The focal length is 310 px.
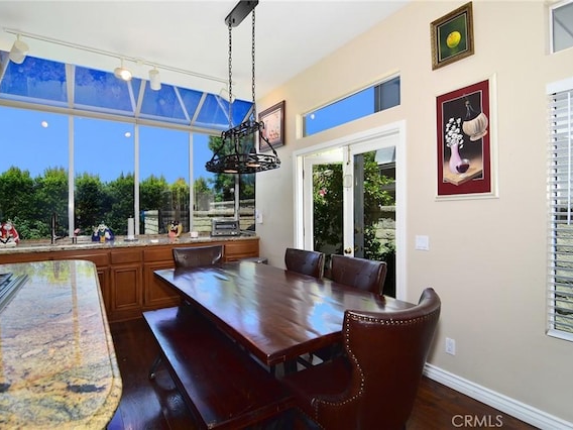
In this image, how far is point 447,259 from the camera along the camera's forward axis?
237 centimetres

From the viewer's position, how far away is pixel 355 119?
3.15 meters

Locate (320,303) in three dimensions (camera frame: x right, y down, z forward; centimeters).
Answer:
(20, 52, 183)

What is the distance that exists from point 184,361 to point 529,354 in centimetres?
210

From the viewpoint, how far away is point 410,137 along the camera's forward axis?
262 cm

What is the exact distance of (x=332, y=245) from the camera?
11.8 feet

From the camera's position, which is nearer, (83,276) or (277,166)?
(83,276)

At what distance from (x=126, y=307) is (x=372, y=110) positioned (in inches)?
143

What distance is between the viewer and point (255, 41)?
10.5 feet

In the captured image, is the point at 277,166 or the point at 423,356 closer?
the point at 423,356

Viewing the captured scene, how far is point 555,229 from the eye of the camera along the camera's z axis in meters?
1.85

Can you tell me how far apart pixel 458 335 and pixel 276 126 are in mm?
3301

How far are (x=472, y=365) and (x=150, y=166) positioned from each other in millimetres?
4592

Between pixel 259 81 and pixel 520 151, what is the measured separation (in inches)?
126

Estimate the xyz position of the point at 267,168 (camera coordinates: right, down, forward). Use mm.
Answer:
(-143, -361, 2396)

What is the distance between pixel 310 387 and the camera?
4.92ft

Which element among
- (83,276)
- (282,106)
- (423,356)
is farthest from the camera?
(282,106)

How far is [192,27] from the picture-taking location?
295 cm

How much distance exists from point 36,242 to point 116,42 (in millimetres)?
2601

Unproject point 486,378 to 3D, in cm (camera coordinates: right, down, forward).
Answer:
(138, 112, 213)

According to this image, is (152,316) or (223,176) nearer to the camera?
(152,316)

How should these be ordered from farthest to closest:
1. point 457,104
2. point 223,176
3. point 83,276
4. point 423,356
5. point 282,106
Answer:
1. point 223,176
2. point 282,106
3. point 457,104
4. point 83,276
5. point 423,356

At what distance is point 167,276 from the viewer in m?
2.62
